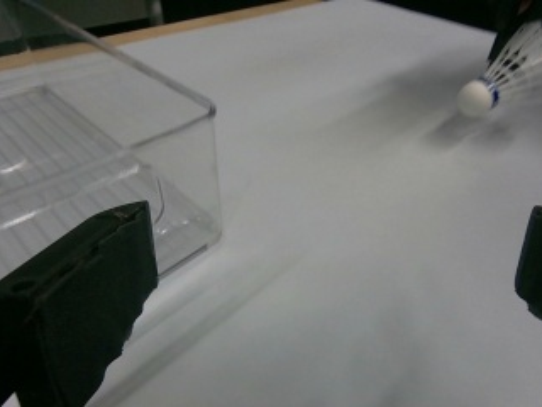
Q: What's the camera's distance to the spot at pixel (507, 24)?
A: 27.7 centimetres
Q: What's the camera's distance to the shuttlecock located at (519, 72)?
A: 25.7 centimetres
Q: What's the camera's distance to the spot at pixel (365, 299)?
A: 18.3 centimetres
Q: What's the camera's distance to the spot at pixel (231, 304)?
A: 18.0 centimetres
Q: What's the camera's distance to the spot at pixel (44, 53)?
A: 29.6 centimetres
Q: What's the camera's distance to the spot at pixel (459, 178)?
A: 26.1 centimetres
